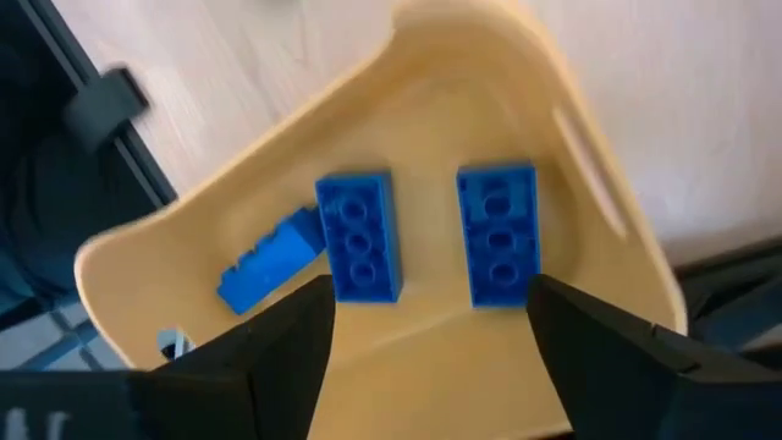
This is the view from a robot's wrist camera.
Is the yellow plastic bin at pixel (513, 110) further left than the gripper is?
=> No
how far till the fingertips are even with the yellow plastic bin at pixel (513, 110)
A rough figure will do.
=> 80 mm
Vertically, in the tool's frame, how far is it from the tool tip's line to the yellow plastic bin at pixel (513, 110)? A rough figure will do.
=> Up: 41 mm
